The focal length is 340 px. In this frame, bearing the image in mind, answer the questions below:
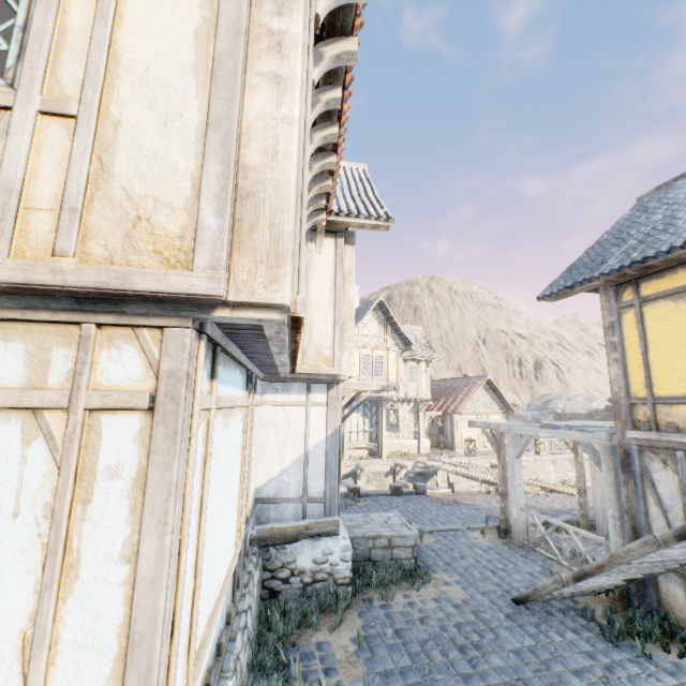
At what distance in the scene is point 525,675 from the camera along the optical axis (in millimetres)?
4504

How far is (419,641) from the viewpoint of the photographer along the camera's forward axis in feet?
16.8

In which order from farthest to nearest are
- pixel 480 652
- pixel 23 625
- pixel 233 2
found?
pixel 480 652
pixel 233 2
pixel 23 625

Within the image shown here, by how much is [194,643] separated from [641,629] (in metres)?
6.77

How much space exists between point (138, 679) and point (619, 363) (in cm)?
794

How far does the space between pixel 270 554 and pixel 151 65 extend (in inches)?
267

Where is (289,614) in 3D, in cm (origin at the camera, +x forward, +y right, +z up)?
(532, -82, -422)

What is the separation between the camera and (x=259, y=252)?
6.30 feet

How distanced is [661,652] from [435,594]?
324cm

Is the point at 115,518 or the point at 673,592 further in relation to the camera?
the point at 673,592

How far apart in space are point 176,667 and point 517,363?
82.5m

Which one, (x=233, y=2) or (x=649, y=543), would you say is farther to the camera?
(x=649, y=543)

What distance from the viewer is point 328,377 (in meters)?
6.54

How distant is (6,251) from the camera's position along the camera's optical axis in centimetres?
170

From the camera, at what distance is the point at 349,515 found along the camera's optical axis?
28.0ft

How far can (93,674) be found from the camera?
1644 millimetres

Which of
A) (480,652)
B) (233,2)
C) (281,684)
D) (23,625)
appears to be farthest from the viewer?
(480,652)

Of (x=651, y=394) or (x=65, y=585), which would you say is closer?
(x=65, y=585)

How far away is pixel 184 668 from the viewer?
2.13 metres

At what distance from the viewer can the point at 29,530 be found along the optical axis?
5.59 ft

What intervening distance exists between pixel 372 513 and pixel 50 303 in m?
8.53

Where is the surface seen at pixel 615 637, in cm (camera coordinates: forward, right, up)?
(523, 416, -448)

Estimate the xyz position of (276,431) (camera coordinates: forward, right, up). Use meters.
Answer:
(6.69, -1.31, -1.73)
